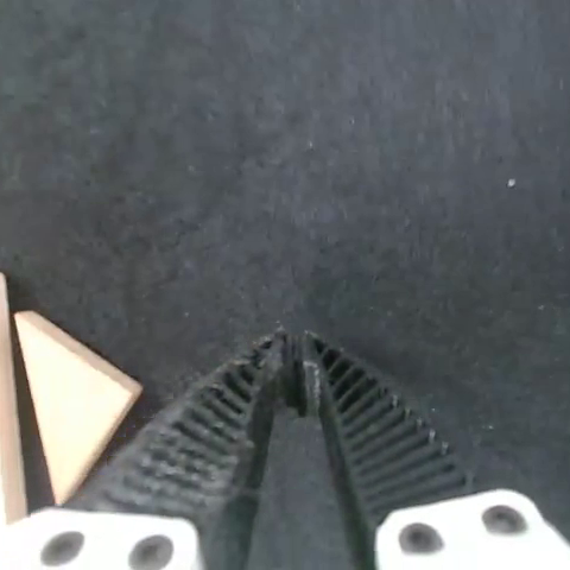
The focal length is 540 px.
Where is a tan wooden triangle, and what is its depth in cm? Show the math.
Position in the image: (65, 398)
Endpoints: (34, 408), (140, 385)
Size in pixels = √((140 - 34)² + (408 - 385)²) = 108 px
True size ≈ 2.6 cm
Depth = focal length · true size / size in pixels = 540 · 2.6 / 108 = 13.0 cm
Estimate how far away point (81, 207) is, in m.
0.138
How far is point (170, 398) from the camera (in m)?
0.141
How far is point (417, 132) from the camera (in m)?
0.133
